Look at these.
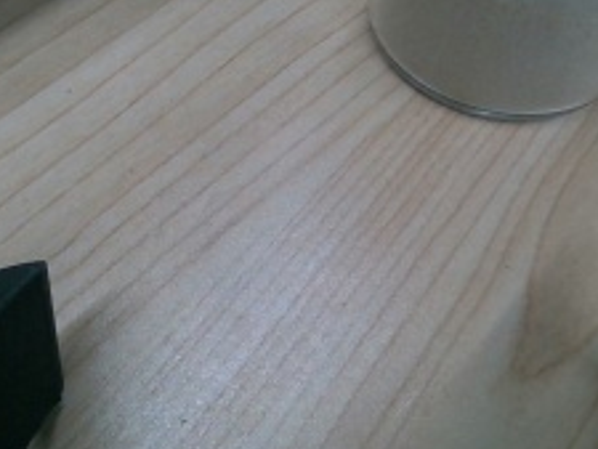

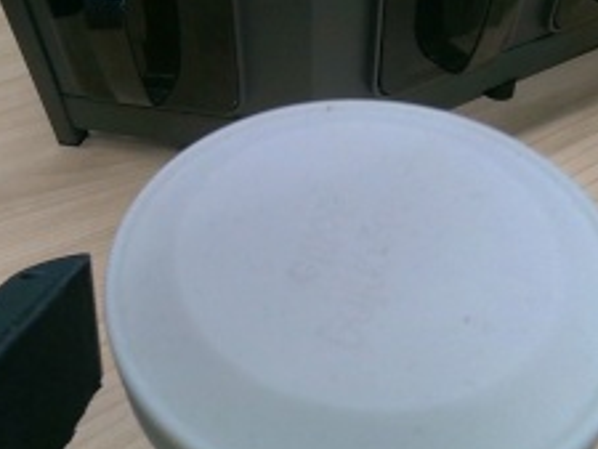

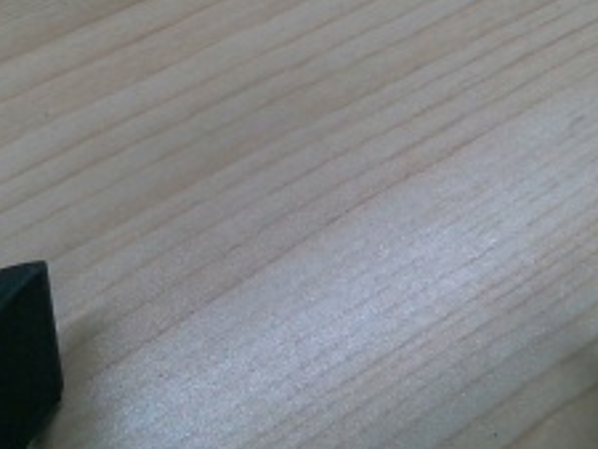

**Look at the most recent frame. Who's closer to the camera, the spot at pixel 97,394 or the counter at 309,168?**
The spot at pixel 97,394

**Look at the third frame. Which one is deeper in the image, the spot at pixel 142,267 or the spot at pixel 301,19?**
The spot at pixel 301,19

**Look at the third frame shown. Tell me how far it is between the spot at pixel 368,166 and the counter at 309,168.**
1.1 cm

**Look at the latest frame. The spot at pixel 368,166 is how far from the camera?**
11.0 cm

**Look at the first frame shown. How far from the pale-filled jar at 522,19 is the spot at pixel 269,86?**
4.8 cm

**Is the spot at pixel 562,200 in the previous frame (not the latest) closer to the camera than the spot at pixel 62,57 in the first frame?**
Yes

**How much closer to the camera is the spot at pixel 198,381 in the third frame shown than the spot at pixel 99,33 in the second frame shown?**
12.2 cm

